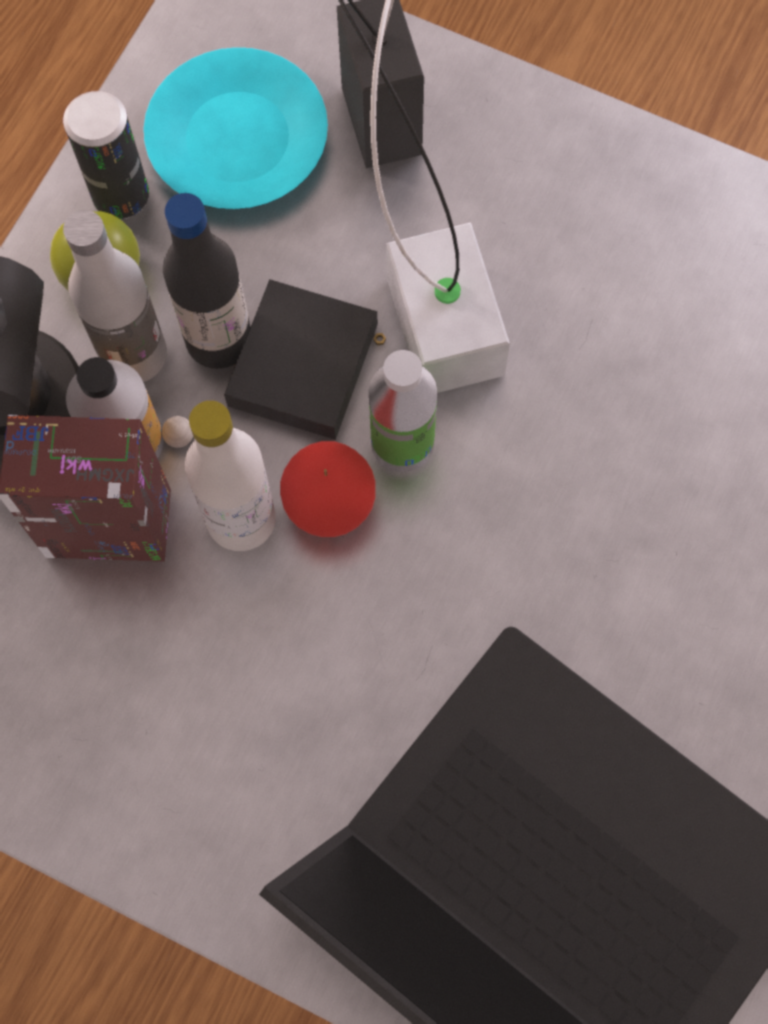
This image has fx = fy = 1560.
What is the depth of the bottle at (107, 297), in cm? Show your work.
Actual size ≈ 5.8 cm
Edges: (77, 311), (143, 281)
Apparent size = √((143 − 77)² + (311 − 281)²) = 72 px
Depth = focal length × actual size ÷ apparent size = 1560 × 5.8 ÷ 72 = 125.7 cm
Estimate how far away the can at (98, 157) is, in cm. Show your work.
Actual size ≈ 5.1 cm
Edges: (79, 164), (135, 146)
Apparent size = √((135 − 79)² + (164 − 146)²) = 59 px
Depth = focal length × actual size ÷ apparent size = 1560 × 5.1 ÷ 59 = 134.8 cm
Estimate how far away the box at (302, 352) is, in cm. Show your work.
Actual size ≈ 12.0 cm
Edges: (278, 421), (324, 295)
Apparent size = √((324 − 278)² + (421 − 295)²) = 134 px
Depth = focal length × actual size ÷ apparent size = 1560 × 12.0 ÷ 134 = 139.7 cm
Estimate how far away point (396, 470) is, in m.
1.351
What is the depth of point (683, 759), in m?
1.262
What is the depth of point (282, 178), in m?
1.428
